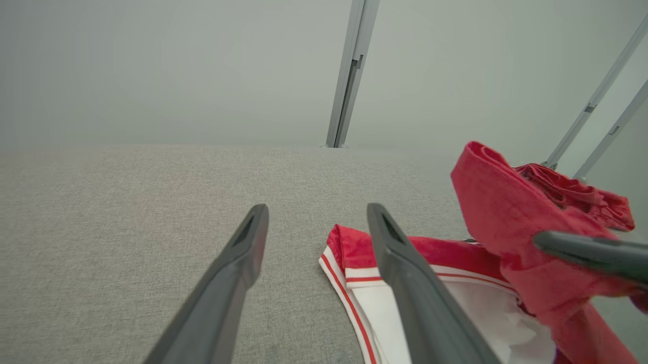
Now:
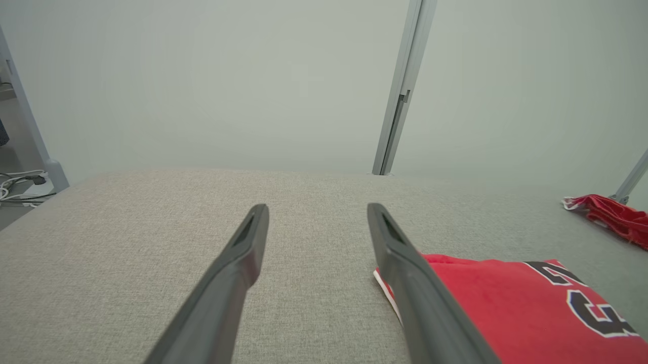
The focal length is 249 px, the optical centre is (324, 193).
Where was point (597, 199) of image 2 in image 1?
[536, 168]
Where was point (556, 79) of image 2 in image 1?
[503, 48]
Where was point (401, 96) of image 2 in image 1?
[354, 61]
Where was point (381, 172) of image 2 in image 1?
[336, 143]
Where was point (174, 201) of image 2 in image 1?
[79, 188]
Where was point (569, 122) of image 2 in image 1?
[513, 92]
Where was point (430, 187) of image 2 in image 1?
[382, 160]
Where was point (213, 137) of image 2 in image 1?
[140, 105]
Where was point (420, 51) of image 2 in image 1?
[374, 10]
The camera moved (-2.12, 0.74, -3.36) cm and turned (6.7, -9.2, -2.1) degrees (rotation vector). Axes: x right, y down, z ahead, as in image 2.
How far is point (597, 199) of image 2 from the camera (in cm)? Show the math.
Match in image 1: (536, 168)
Lens distortion: too large to triangulate
Depth ~ 40.2 cm
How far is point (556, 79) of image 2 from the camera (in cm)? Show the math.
Match in image 1: (503, 48)
Lens distortion: too large to triangulate
Depth ~ 70.8 cm
